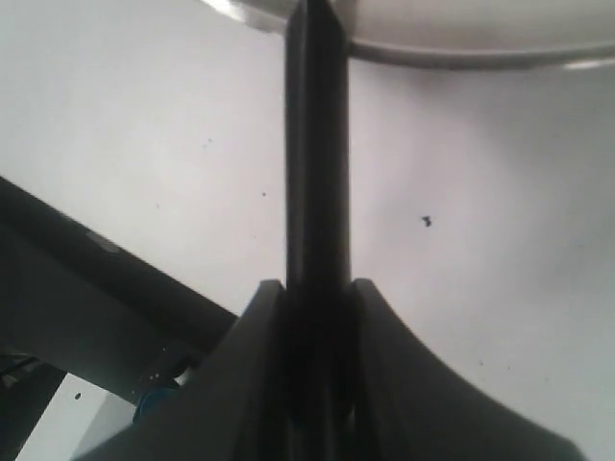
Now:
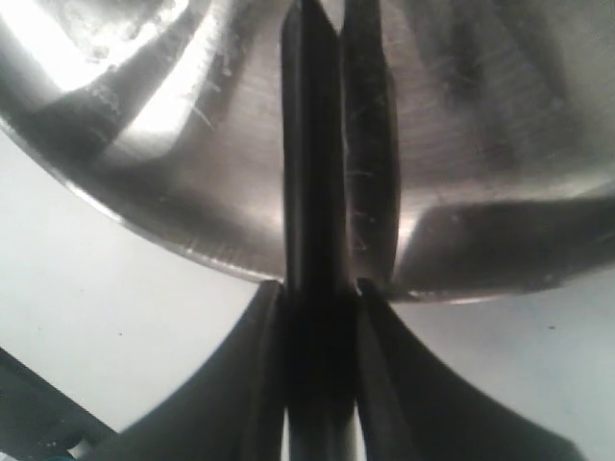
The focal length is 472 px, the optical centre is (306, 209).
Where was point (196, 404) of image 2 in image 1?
on the gripper
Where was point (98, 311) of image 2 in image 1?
[241, 146]
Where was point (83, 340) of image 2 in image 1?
[221, 191]
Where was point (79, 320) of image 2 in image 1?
[215, 163]
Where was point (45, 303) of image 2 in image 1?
[170, 147]
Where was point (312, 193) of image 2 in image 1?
moved
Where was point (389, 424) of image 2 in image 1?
on the gripper
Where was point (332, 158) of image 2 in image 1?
moved
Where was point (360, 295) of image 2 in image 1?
on the gripper
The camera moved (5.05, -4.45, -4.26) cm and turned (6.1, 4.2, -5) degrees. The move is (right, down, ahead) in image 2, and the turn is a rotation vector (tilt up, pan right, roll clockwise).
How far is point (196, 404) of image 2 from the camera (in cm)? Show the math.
Same point in image 1: it moves with the camera, so can't triangulate
Estimated depth ≈ 6.7 cm
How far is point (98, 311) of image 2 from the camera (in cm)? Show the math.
Same point in image 1: (241, 146)
Lens distortion: small
Without the rotation = (241, 146) rotated by (-6.1, -4.2, 5) degrees = (210, 189)
Parallax in y = 189 − 311 = -122 px
Pixels from centre = 189 − 209 = -20 px
Depth = (focal length × move down − pixels from centre × move ahead) / parallax = (472 × (-4.45) − (-20) × (-4.26)) / (-122) = (-2100.4 − 85.2) / (-122) = -2185.6 / (-122) = 17.9 cm
